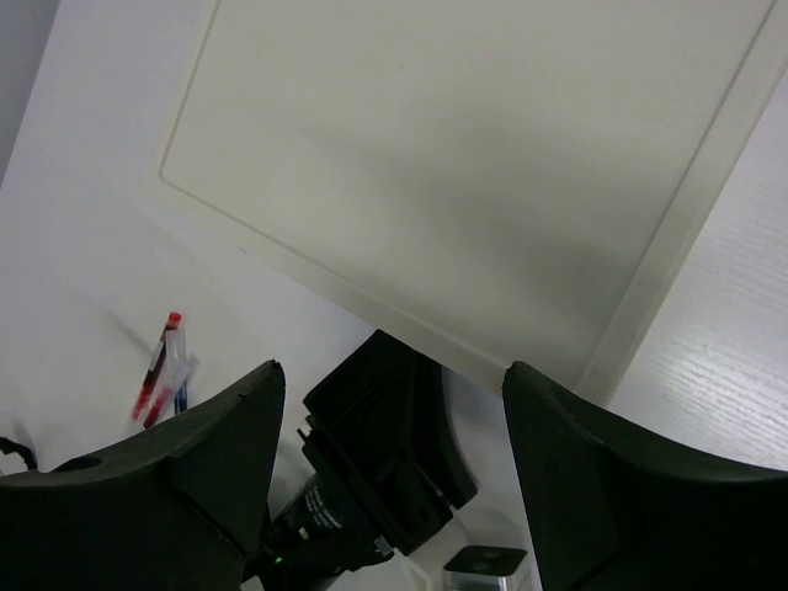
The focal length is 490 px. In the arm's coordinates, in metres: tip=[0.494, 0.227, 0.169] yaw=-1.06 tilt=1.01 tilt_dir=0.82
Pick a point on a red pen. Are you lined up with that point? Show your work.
Red pen: at (174, 320)
Where the gripper would land, going straight down: (422, 368)
Offset right in the image: about -0.319 m
Offset up in the image: about 0.032 m
Image right, in the arm's axes = (cos(yaw), sin(yaw)) = (cos(-1.06), sin(-1.06)) = (0.489, -0.872)
Image up, in the arm's axes = (-sin(yaw), cos(yaw)) = (0.872, 0.489)
Move = offset right * image right + offset up * image up = -0.319 * (0.489, -0.872) + 0.032 * (0.872, 0.489) = (-0.128, 0.294) m
Goal = tip + move = (0.494, 0.227) + (-0.128, 0.294) = (0.366, 0.521) m
Length of the move = sqrt((-0.128)^2 + 0.294^2) = 0.321 m
Lined up (within 0.02 m)? 0.321 >= 0.02, so no
